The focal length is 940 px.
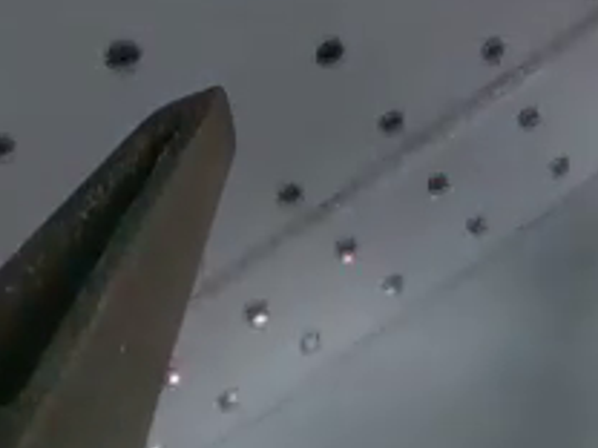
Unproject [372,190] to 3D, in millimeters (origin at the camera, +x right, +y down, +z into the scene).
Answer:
(16, -7, 207)

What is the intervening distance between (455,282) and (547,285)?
2.4 cm

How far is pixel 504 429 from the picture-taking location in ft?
0.705

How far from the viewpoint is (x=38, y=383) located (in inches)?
3.53

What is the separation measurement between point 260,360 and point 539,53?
0.321ft

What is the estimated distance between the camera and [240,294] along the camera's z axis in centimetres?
21.7

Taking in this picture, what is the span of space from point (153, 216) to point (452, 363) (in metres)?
0.132

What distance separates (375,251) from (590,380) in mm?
58

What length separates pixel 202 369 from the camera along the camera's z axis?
0.229 metres

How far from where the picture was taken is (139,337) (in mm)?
107

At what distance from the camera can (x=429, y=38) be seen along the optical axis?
182 millimetres

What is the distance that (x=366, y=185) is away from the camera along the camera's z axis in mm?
206

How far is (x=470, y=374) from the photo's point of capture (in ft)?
0.731

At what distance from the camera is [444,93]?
0.635 feet

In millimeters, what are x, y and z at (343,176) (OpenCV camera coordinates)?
(10, -10, 203)

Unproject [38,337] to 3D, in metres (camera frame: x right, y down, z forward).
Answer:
(-0.024, 0.011, 0.099)
